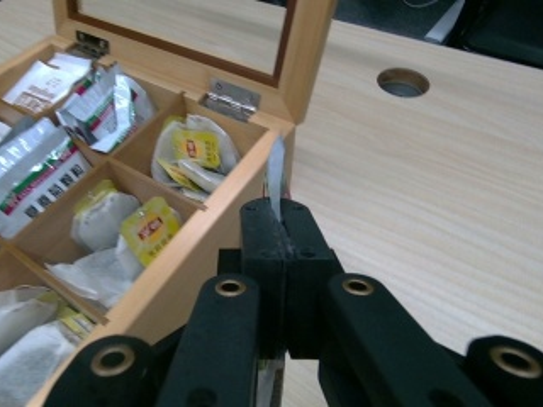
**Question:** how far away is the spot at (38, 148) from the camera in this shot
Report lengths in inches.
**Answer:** Around 7.7 in.

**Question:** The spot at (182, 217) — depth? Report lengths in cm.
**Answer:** Its depth is about 19.5 cm.

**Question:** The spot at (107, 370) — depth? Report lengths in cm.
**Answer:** The depth is 5.4 cm.

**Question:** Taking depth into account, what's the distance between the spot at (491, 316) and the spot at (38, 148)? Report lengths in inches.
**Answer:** ~11.2 in

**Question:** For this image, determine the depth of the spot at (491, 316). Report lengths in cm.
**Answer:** Close to 23.3 cm.

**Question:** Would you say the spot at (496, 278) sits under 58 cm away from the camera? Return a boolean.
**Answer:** True

